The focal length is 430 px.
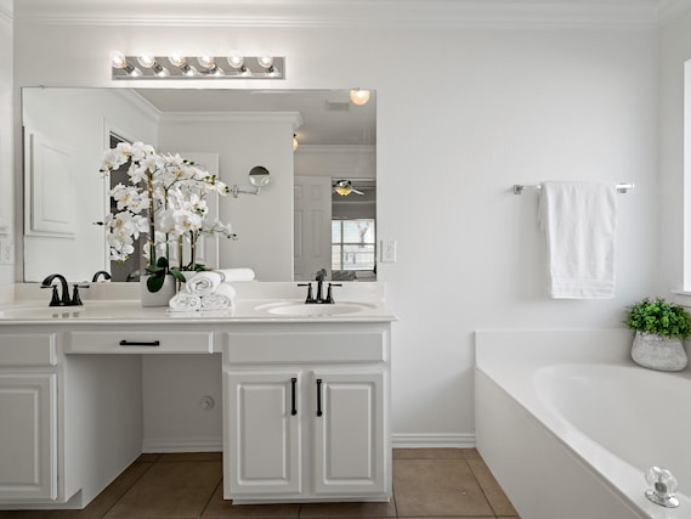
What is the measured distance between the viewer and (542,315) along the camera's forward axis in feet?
7.57

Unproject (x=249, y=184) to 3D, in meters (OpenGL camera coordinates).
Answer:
(-0.51, 0.40, -2.31)

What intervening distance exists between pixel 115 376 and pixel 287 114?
1560mm

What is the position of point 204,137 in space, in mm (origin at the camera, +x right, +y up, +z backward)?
(-750, 649, -2313)

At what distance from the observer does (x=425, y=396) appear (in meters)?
2.32

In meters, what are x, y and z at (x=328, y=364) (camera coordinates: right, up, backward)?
(-0.07, -0.41, -1.68)

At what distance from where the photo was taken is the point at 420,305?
2309mm

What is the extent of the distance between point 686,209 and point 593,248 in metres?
0.48

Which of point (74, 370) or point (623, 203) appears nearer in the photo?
point (74, 370)

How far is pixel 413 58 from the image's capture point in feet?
7.49

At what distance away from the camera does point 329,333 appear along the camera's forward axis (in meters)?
1.68

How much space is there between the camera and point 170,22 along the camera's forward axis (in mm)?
2283

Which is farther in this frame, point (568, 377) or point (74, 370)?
point (568, 377)

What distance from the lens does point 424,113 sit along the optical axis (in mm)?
2287

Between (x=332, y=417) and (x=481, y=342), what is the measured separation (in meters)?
1.01

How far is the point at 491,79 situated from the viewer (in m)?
2.28

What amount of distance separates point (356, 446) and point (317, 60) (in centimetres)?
191

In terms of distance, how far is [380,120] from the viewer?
7.51ft

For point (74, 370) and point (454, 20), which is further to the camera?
point (454, 20)

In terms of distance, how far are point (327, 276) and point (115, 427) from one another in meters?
1.24

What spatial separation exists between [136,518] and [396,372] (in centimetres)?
132
